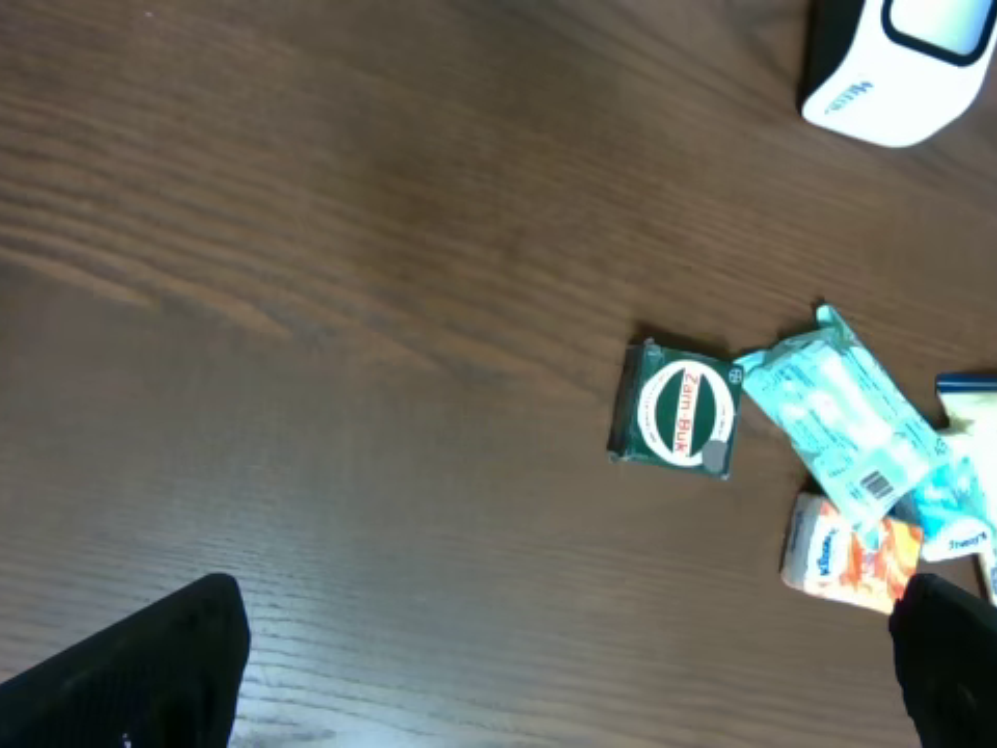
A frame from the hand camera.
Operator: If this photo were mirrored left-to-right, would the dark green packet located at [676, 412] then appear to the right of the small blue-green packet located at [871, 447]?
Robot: yes
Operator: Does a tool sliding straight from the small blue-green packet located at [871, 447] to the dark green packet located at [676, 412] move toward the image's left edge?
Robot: yes
